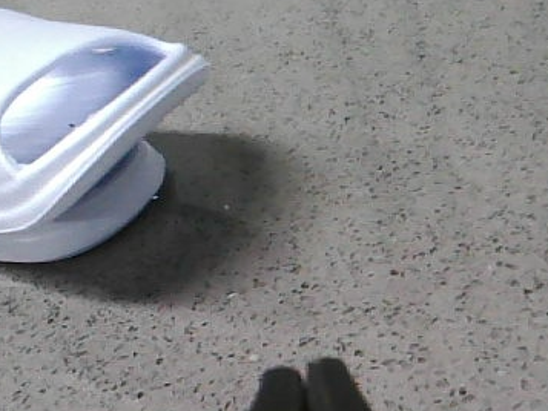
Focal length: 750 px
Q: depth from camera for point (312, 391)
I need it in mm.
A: 101
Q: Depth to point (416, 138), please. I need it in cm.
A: 30.4
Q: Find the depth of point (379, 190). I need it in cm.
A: 28.7
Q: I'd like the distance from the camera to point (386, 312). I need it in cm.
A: 24.0
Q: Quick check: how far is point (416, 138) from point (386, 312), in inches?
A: 3.6
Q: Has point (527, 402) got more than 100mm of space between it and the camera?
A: Yep
